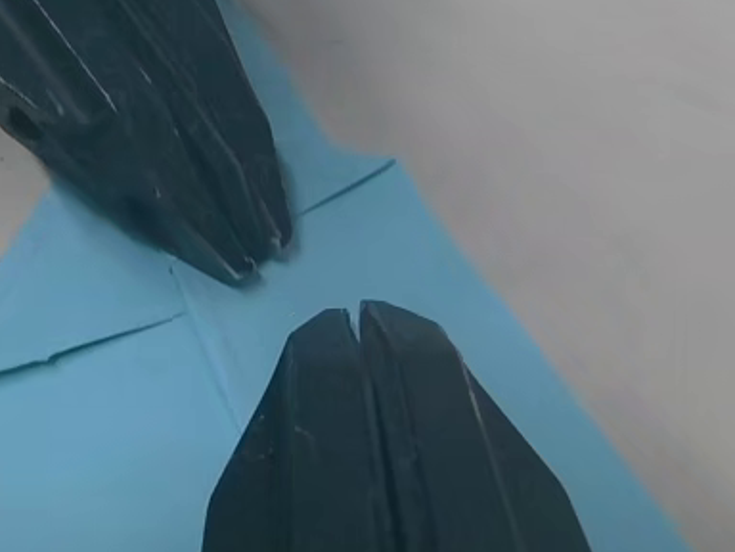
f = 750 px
Please report the distance between the lens and the point at x=552, y=409.
[A] 104 millimeters [B] 200 millimeters
A

Which one's nearer, the point at x=385, y=213 or the point at x=492, y=499?
[A] the point at x=385, y=213 [B] the point at x=492, y=499
B

Checking: how far is the point at x=27, y=390 from my camera right now?
[A] 215 millimeters [B] 101 millimeters
B

how far away is the point at x=623, y=395 from the camera in this shot
[A] 107 millimeters [B] 302 millimeters [C] 180 millimeters
A

Where along the depth axis is the point at x=674, y=459, counting from the camera?
[A] 103 millimeters [B] 184 millimeters
A

What's the 3D distance the point at x=552, y=409 to the point at x=492, y=499?
[A] 43 millimeters [B] 193 millimeters [C] 91 millimeters [D] 20 millimeters
A

need distance the point at x=73, y=547 to the point at x=674, y=459
[A] 37 millimeters [B] 78 millimeters
B

